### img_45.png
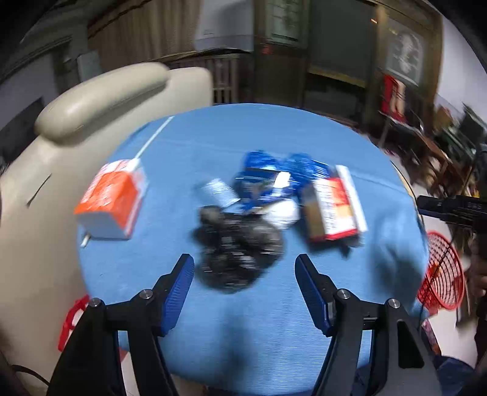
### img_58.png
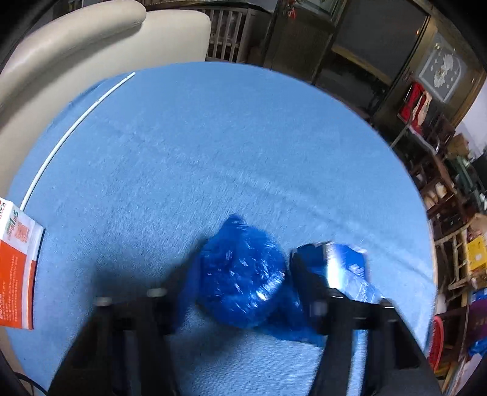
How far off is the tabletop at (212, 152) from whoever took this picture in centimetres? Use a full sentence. As far as I can tell, the tabletop at (212, 152) is 20.9 centimeters from the camera.
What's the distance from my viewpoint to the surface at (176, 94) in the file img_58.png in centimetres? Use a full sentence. In camera coordinates, the surface at (176, 94) in the file img_58.png has a depth of 26.4 centimeters.
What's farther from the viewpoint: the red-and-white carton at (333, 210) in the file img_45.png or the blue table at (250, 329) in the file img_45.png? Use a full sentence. Of the red-and-white carton at (333, 210) in the file img_45.png and the blue table at (250, 329) in the file img_45.png, the one farther from the camera is the red-and-white carton.
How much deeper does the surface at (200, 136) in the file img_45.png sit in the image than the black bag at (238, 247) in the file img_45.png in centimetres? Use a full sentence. Behind the black bag at (238, 247) in the file img_45.png, at a greater camera distance, sits the surface at (200, 136) in the file img_45.png, by 26.7 centimeters.
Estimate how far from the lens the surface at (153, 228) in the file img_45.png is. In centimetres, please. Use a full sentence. The surface at (153, 228) in the file img_45.png has a depth from the camera of 27.1 centimeters.
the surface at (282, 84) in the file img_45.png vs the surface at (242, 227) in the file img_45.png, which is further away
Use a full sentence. Looking at the surface at (282, 84) in the file img_45.png and the surface at (242, 227) in the file img_45.png, the one further back is the surface at (282, 84) in the file img_45.png.
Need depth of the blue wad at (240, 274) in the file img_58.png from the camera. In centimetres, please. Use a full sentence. The range from the camera to the blue wad at (240, 274) in the file img_58.png is 9.1 centimeters.
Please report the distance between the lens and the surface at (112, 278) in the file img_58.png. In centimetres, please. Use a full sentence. The z-distance from the camera to the surface at (112, 278) in the file img_58.png is 12.2 centimeters.
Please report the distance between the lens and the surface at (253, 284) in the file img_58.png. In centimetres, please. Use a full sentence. Seen from the camera, the surface at (253, 284) in the file img_58.png lies at a depth of 9.1 centimeters.
